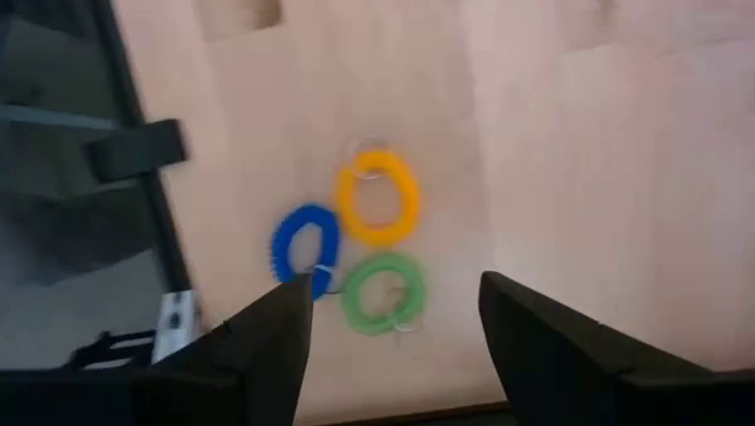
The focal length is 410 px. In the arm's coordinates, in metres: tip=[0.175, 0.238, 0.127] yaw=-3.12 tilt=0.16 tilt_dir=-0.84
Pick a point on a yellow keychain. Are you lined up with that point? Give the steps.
Yellow keychain: pixel (379, 236)
Where the gripper would land: (396, 200)
Gap right in the picture ≈ -0.009 m
Gap up in the picture ≈ -0.021 m
Picture right, in the arm's axes = (cos(yaw), sin(yaw)) = (cos(-3.12), sin(-3.12)) = (-1.000, -0.022)
Picture up, in the arm's axes = (-sin(yaw), cos(yaw)) = (0.022, -1.000)
Move = gap right × picture right + gap up × picture up = -0.009 × (-1.000, -0.022) + (-0.021) × (0.022, -1.000) = (0.009, 0.021) m
New position = tip + move = (0.175, 0.238) + (0.009, 0.021) = (0.184, 0.259) m
Distance to move = √(0.009² + 0.021²) = 0.023 m
Lined up (within 0.02 m)? 0.023 ≥ 0.02, so no
